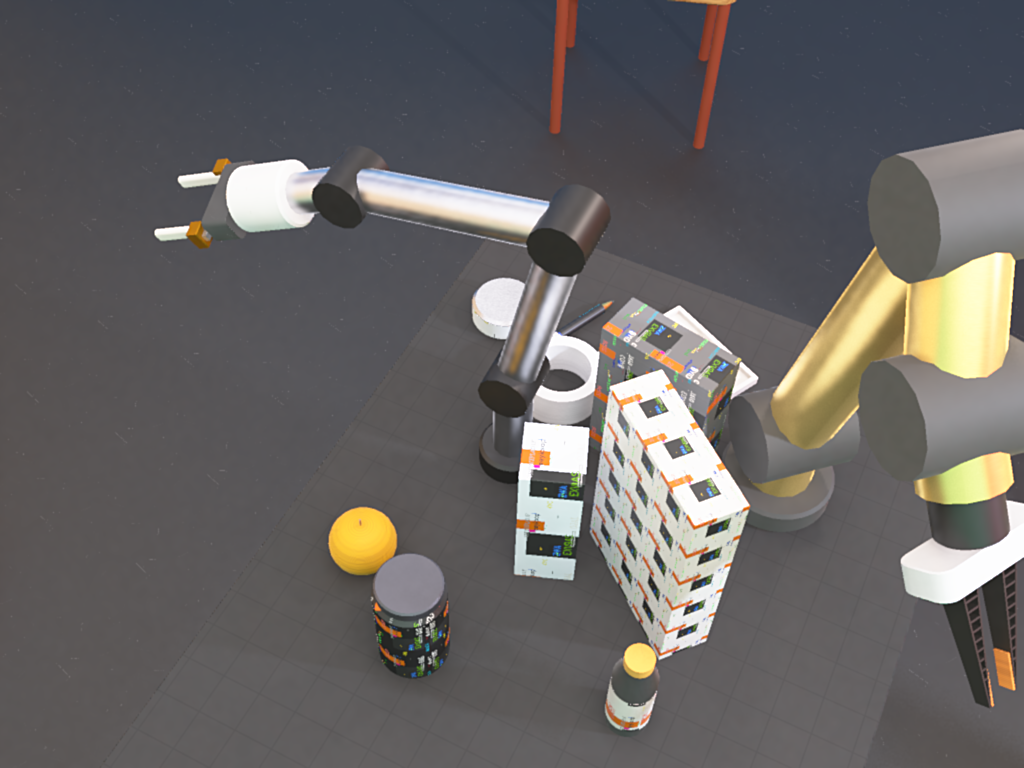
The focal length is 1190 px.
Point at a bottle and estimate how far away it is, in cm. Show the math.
Pixel: (632, 691)
Endpoints: (609, 685), (655, 695)
Size in the image = √((655 − 609)² + (695 − 685)²) = 47 px
Actual size ≈ 4.5 cm
Depth = focal length × actual size ÷ size in the image = 1190 × 4.5 ÷ 47 = 113.9 cm
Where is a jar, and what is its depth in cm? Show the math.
Pixel: (411, 615)
Endpoints: (374, 617), (448, 614)
Size in the image = √((448 − 374)² + (617 − 614)²) = 74 px
Actual size ≈ 7.3 cm
Depth = focal length × actual size ÷ size in the image = 1190 × 7.3 ÷ 74 = 117.4 cm
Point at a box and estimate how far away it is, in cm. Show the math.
Pixel: (664, 513)
Endpoints: (608, 405), (716, 605)
Size in the image = √((716 − 608)² + (605 − 405)²) = 227 px
Actual size ≈ 23.9 cm
Depth = focal length × actual size ÷ size in the image = 1190 × 23.9 ÷ 227 = 125.3 cm
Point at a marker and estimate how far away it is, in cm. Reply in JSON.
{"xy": [583, 319], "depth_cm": 157.9}
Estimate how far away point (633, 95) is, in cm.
325.8
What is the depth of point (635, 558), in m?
1.263
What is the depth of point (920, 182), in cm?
89.7
